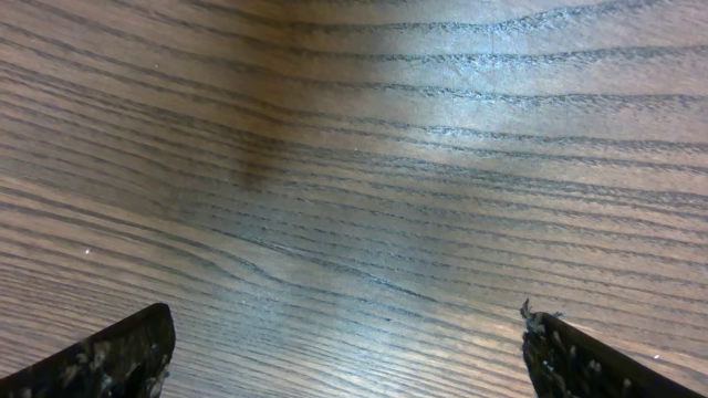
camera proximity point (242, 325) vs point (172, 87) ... point (172, 87)
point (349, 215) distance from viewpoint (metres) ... 0.130
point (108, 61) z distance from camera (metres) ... 0.114
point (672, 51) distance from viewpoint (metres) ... 0.107
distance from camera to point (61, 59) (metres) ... 0.114
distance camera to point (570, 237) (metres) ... 0.130
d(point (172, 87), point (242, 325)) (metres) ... 0.095
